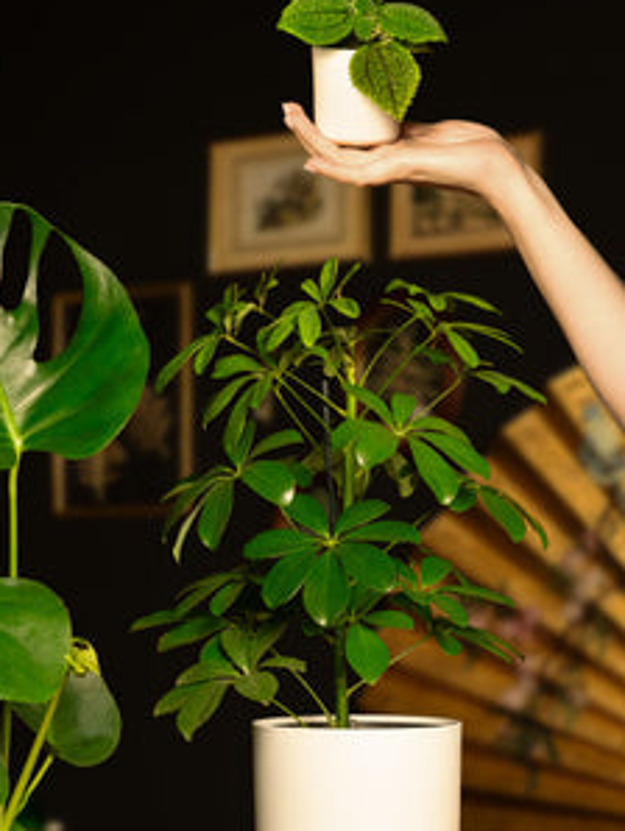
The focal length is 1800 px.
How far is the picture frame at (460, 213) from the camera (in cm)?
338.7
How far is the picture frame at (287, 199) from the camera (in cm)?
360.4
